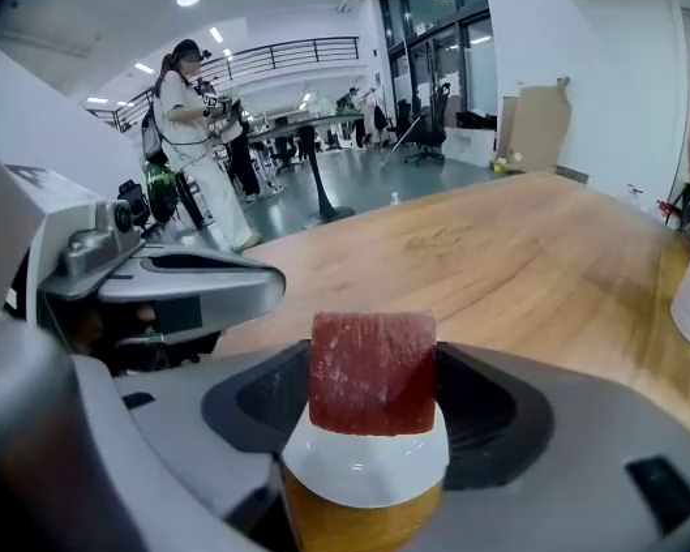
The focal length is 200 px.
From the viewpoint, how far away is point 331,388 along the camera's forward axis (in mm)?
88

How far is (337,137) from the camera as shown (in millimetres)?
4216

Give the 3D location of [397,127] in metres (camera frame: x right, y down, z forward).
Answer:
(1.241, -3.784, 4.057)

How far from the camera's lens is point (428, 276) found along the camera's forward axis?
0.235 m

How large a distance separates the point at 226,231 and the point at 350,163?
8.863ft

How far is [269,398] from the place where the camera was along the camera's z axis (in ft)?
0.221

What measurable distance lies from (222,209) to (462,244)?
1586mm

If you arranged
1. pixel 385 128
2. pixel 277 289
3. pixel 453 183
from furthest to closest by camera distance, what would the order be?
pixel 385 128, pixel 453 183, pixel 277 289

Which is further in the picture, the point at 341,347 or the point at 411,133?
the point at 411,133

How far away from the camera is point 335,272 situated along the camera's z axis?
28.4 cm

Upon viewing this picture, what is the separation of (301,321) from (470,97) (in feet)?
13.926

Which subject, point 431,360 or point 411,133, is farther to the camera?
point 411,133

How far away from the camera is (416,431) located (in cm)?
7.6

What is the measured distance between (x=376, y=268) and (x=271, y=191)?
3.001m

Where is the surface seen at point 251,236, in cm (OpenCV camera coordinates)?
(-75.1, -29.5, 149.8)

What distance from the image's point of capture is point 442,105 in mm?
1884

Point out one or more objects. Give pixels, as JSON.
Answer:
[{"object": "plate", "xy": [361, 463]}]

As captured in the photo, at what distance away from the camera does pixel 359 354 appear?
0.089m
